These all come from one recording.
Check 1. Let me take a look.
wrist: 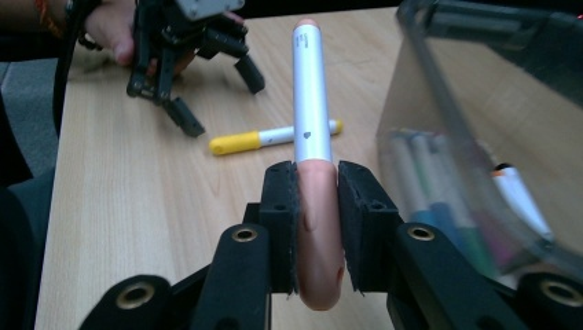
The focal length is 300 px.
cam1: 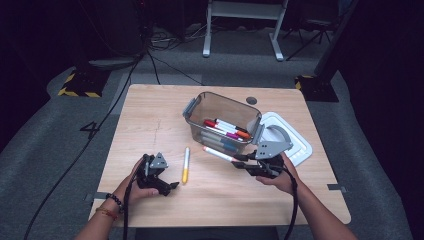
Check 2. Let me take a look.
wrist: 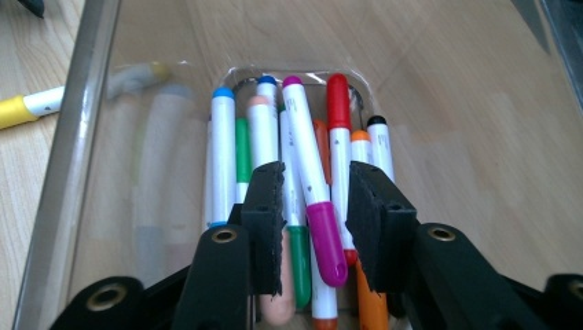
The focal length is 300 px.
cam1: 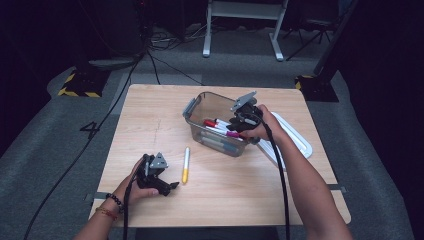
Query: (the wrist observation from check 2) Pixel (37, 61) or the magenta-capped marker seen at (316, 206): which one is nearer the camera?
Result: the magenta-capped marker seen at (316, 206)
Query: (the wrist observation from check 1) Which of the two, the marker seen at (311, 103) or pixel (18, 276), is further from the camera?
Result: pixel (18, 276)
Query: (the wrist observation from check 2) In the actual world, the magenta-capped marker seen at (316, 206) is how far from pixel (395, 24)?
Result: 0.191 m
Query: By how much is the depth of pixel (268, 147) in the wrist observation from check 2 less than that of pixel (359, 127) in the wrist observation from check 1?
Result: 0.133 m
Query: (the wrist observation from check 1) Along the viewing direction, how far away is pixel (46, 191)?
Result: 0.316 m
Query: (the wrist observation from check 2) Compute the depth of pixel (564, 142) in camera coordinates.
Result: 0.249 m
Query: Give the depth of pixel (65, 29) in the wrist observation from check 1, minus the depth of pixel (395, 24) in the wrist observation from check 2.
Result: 0.041 m
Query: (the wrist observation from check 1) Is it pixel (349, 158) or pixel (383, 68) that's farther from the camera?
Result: pixel (383, 68)
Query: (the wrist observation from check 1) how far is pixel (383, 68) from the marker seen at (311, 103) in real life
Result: 0.315 m
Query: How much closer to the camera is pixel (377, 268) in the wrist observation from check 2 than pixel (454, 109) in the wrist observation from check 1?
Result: 0.067 m
